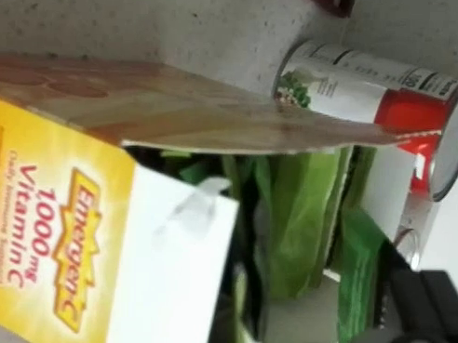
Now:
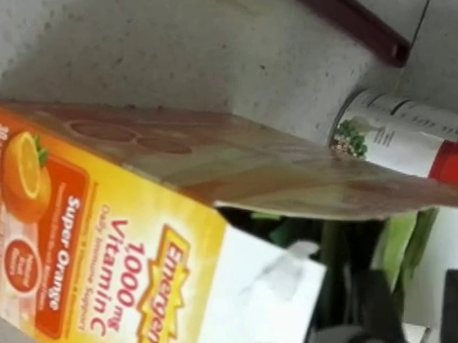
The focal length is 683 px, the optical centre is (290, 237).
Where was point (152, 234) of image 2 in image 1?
[61, 179]
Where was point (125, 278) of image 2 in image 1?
[38, 226]
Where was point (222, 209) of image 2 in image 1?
[129, 148]
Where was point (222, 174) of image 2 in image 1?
[136, 116]
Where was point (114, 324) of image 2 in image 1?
[31, 275]
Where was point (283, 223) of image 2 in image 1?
[196, 161]
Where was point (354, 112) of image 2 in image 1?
[296, 63]
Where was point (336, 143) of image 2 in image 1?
[280, 96]
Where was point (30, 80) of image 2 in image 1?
out of view
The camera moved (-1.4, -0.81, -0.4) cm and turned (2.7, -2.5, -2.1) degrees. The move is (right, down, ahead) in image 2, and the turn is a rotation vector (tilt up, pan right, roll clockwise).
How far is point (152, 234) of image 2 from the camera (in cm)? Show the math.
In image 1: (61, 179)
Lens distortion: small
Without the rotation = (61, 179) rotated by (-2.7, 2.5, 2.1) degrees = (96, 204)
Parallax in x = 96 - 152 = -56 px
Pixels from centre = 96 - 290 = -194 px
Depth = (focal length · move right - pixels from centre · move ahead) / parallax = (683 · (-1.4) - (-194) · (-0.4)) / (-56) = (-956.2 - 77.6) / (-56) = -1033.8 / (-56) = 18.5 cm
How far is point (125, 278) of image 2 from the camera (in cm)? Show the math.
In image 1: (38, 226)
Lens distortion: small
Without the rotation = (38, 226) rotated by (-2.7, 2.5, 2.1) degrees = (71, 250)
Parallax in x = 71 - 125 = -54 px
Pixels from centre = 71 - 290 = -219 px
Depth = (focal length · move right - pixels from centre · move ahead) / parallax = (683 · (-1.4) - (-219) · (-0.4)) / (-54) = (-956.2 - 87.6) / (-54) = -1043.8 / (-54) = 19.3 cm
